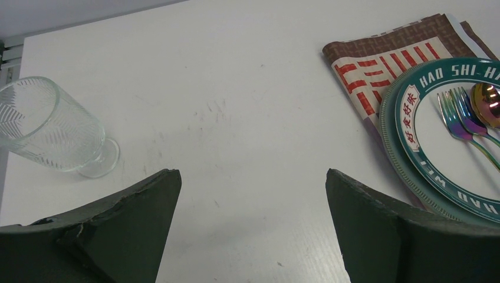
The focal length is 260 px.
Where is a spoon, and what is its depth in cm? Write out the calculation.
Position in the image: (484, 94)
Endpoints: (485, 83), (485, 124)
Apparent span = 124 - 83 = 41 px
Real span ≈ 4.6 cm
Distance from the camera = focal length * real span / apparent span = 260 * 4.6 / 41 = 29.2 cm
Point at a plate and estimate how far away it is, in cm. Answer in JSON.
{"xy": [453, 166], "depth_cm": 26.8}
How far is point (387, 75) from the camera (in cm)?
33.7
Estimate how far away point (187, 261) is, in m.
0.261
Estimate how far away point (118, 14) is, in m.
0.442
